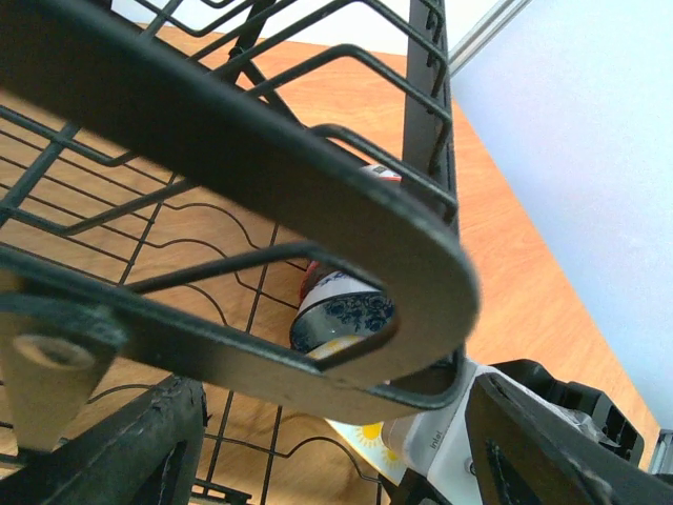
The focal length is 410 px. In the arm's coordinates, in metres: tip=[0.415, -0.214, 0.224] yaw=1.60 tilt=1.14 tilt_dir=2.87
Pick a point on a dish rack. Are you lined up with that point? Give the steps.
Dish rack: pixel (87, 207)
Going straight down, the gripper lands at: (150, 469)
Gap right in the picture ~ -0.081 m
Gap up in the picture ~ 0.150 m
Picture right, in the arm's axes = (cos(yaw), sin(yaw)) = (cos(1.60), sin(1.60)) = (-0.029, 1.000)
Picture up, in the arm's axes = (-sin(yaw), cos(yaw)) = (-1.000, -0.029)
Move = gap right * picture right + gap up * picture up = -0.081 * (-0.029, 1.000) + 0.150 * (-1.000, -0.029) = (-0.148, -0.085) m
Goal = tip + move = (0.415, -0.214) + (-0.148, -0.085) = (0.267, -0.299) m
Length of the move = sqrt((-0.148)**2 + (-0.085)**2) = 0.171 m
Lined up (within 0.02 m)? 0.171 >= 0.02, so no
